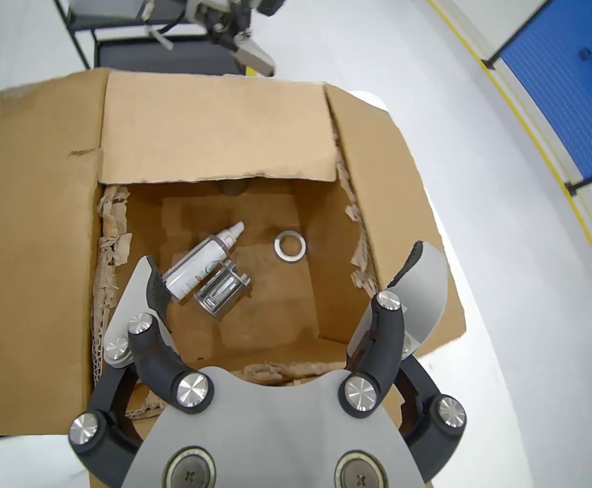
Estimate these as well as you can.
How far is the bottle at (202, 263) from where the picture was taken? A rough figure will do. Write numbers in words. Two hundred ninety-two millimetres
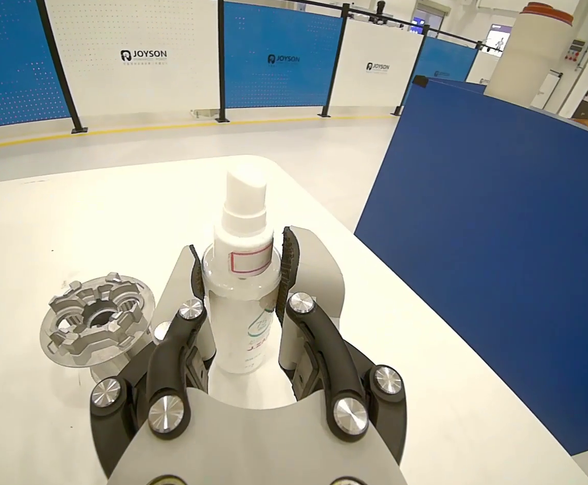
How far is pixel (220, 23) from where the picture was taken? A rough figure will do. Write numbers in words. Two thousand one hundred seventeen millimetres
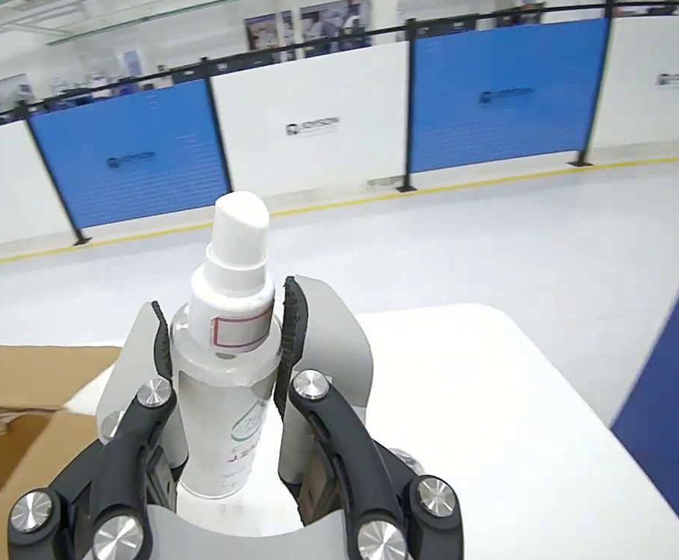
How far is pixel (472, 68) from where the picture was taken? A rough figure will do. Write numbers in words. Two thousand seven hundred forty-seven millimetres
